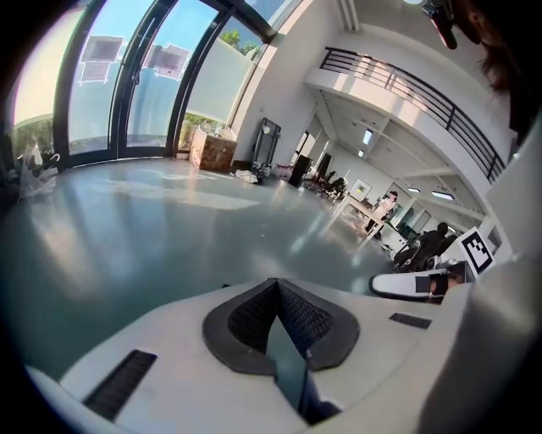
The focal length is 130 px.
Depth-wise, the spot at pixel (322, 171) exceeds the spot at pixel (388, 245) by 3.46 metres.
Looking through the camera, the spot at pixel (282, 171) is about 3.75 metres away.
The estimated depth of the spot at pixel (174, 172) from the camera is 1.33 metres.
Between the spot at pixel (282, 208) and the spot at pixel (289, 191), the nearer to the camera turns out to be the spot at pixel (282, 208).
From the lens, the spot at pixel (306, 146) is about 4.87 metres away.
